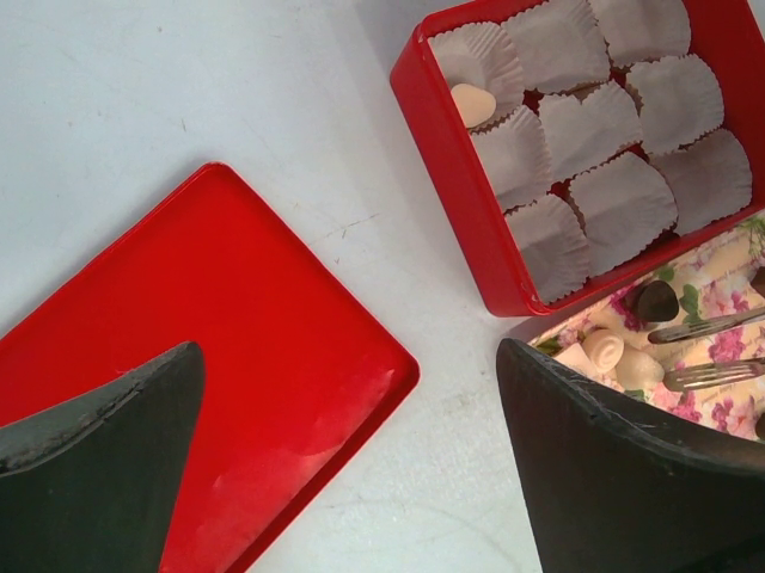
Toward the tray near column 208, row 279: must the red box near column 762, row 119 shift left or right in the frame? left
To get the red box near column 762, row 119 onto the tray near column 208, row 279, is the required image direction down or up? down
